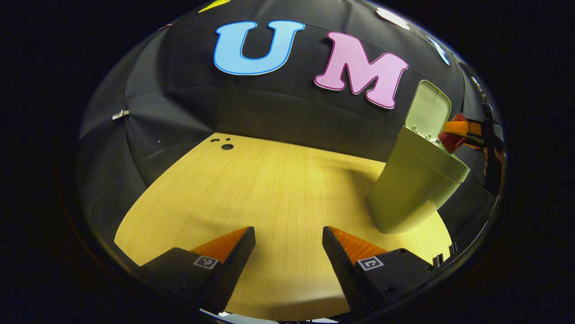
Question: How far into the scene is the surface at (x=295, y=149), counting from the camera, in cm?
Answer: roughly 65.1 cm

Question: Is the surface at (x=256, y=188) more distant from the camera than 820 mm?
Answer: no

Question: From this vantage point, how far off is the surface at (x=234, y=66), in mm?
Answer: roughly 378 mm

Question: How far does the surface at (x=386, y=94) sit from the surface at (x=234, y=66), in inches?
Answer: roughly 23.4 in

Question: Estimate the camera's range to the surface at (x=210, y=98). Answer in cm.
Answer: roughly 47.7 cm

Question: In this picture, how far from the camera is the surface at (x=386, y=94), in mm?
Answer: roughly 407 mm

